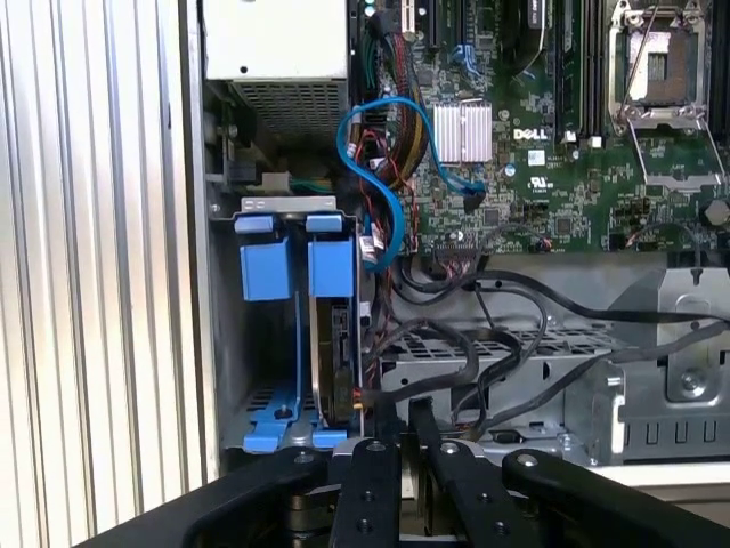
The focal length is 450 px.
Tell me if the spot at pixel (x=111, y=54) is beyond 500 millimetres from the camera. Return a boolean.
Answer: false
Tell me if the disk at (x=339, y=344) is beyond 100 millimetres from the camera. Return a boolean.
Answer: true
Tell me if the spot at pixel (x=423, y=203) is beyond 700 millimetres from the camera. Return a boolean.
Answer: false
Tell me if the spot at pixel (x=302, y=360) is beyond 200 millimetres from the camera. Return a boolean.
Answer: true
Tell me if the spot at pixel (x=37, y=321) is beyond 700 millimetres from the camera. Return a boolean.
Answer: false
